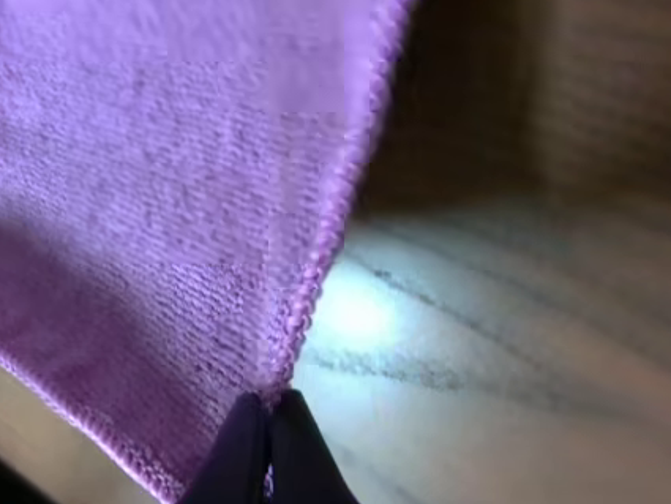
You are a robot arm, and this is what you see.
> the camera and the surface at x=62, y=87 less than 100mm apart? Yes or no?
No.
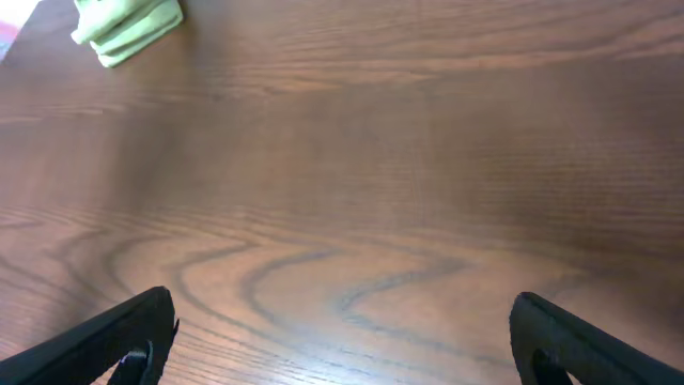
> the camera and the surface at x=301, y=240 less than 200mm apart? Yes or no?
No.
